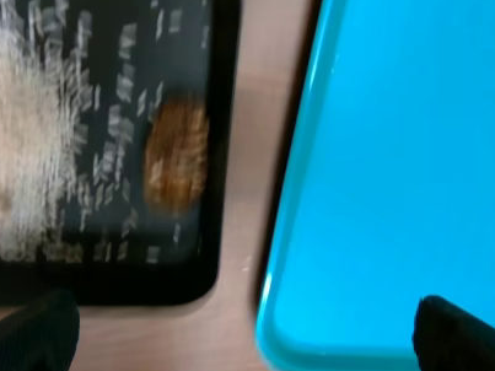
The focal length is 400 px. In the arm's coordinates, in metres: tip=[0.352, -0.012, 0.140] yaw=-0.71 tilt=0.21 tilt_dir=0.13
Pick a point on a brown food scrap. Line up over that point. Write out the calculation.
Brown food scrap: pixel (175, 157)
Spot straight below the gripper: (212, 158)
Offset right in the image ≈ -0.020 m
Offset up in the image ≈ 0.005 m
Image right, in the arm's axes = (cos(yaw), sin(yaw)) = (cos(-0.71), sin(-0.71)) = (0.758, -0.652)
Image up, in the arm's axes = (-sin(yaw), cos(yaw)) = (0.652, 0.758)
Move = offset right * image right + offset up * image up = -0.020 * (0.758, -0.652) + 0.005 * (0.652, 0.758) = (-0.012, 0.017) m
New position = tip + move = (0.352, -0.012) + (-0.012, 0.017) = (0.340, 0.005) m
Distance to move = sqrt((-0.012)^2 + 0.017^2) = 0.021 m
Lined up to begin with (within 0.02 m)? 0.021 >= 0.02, so no
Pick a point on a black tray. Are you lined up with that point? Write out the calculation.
Black tray: pixel (157, 272)
Spot straight below the gripper: (212, 158)
Offset right in the image ≈ -0.035 m
Offset up in the image ≈ -0.073 m
Image right, in the arm's axes = (cos(yaw), sin(yaw)) = (cos(-0.71), sin(-0.71)) = (0.758, -0.652)
Image up, in the arm's axes = (-sin(yaw), cos(yaw)) = (0.652, 0.758)
Move = offset right * image right + offset up * image up = -0.035 * (0.758, -0.652) + (-0.073) * (0.652, 0.758) = (-0.074, -0.033) m
New position = tip + move = (0.352, -0.012) + (-0.074, -0.033) = (0.278, -0.045) m
Distance to move = sqrt((-0.074)^2 + (-0.033)^2) = 0.081 m
Lined up (within 0.02 m)? 0.081 >= 0.02, so no
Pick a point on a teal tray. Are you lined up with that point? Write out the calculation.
Teal tray: pixel (461, 197)
Spot straight below the gripper: (212, 158)
Offset right in the image ≈ 0.165 m
Offset up in the image ≈ -0.034 m
Image right, in the arm's axes = (cos(yaw), sin(yaw)) = (cos(-0.71), sin(-0.71)) = (0.758, -0.652)
Image up, in the arm's axes = (-sin(yaw), cos(yaw)) = (0.652, 0.758)
Move = offset right * image right + offset up * image up = 0.165 * (0.758, -0.652) + (-0.034) * (0.652, 0.758) = (0.103, -0.133) m
New position = tip + move = (0.352, -0.012) + (0.103, -0.133) = (0.455, -0.145) m
Distance to move = sqrt(0.103^2 + (-0.133)^2) = 0.168 m
Lined up (within 0.02 m)? 0.168 >= 0.02, so no
